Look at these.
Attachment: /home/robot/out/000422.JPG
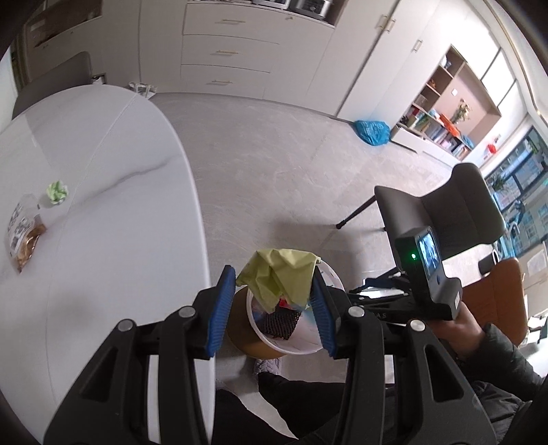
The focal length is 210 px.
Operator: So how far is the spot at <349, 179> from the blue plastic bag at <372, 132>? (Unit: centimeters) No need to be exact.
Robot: 84
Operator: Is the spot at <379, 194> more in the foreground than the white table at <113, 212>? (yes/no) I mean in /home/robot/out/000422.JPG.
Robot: no
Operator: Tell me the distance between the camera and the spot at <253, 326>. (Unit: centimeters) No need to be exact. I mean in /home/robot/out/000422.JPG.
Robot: 40
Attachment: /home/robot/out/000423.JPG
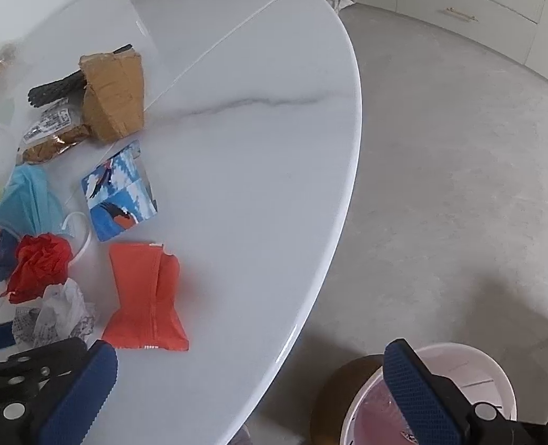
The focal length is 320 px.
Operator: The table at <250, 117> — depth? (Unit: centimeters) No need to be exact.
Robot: 27
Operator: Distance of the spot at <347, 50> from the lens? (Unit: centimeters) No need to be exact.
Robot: 29
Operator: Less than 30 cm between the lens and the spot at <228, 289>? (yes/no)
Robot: yes
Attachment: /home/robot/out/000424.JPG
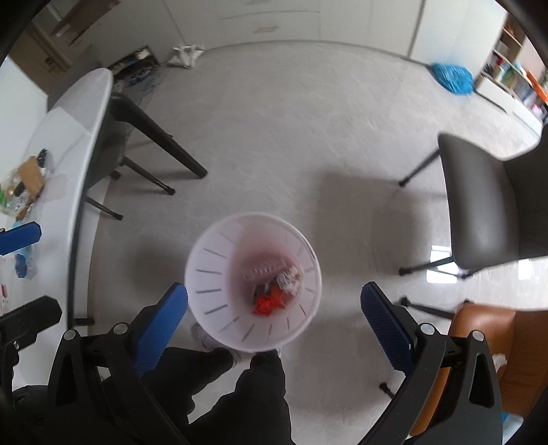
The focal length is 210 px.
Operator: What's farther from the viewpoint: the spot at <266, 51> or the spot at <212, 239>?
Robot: spot at <266, 51>
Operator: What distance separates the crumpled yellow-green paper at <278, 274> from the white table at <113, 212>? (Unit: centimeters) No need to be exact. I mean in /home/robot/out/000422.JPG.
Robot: 23
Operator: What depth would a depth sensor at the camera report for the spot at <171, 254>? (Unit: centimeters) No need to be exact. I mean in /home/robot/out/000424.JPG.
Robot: 94
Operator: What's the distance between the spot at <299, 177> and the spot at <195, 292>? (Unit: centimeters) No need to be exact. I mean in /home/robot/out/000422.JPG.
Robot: 125
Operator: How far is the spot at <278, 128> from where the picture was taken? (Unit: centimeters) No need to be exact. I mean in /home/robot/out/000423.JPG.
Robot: 26
